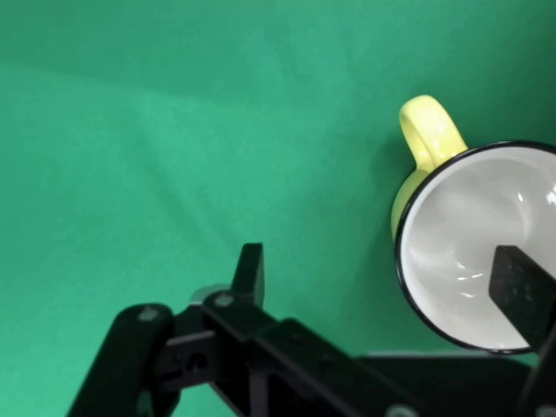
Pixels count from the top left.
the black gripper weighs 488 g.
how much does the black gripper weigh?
the black gripper weighs 488 g.

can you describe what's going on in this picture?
a yellow mug with a white inside and a black rim sits on a green surface, partly cut off by the right edge. black gripper parts reach in from the bottom, and one finger overlaps the mug's opening.

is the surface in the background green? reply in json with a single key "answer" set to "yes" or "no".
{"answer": "yes"}

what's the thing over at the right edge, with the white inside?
it's a yellow mug with a black rim.

What's the camera depth reading for the handle at <428, 125>, in inches?
roughly 7.7 inches

